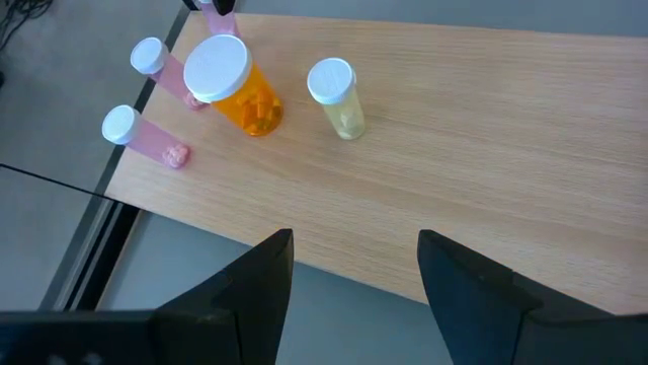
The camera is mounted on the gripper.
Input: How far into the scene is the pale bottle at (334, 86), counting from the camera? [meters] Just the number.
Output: 0.180
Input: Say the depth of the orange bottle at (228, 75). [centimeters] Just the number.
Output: 19.7
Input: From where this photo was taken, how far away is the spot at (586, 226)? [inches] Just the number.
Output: 7.2
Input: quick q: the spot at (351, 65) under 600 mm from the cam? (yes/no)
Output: yes
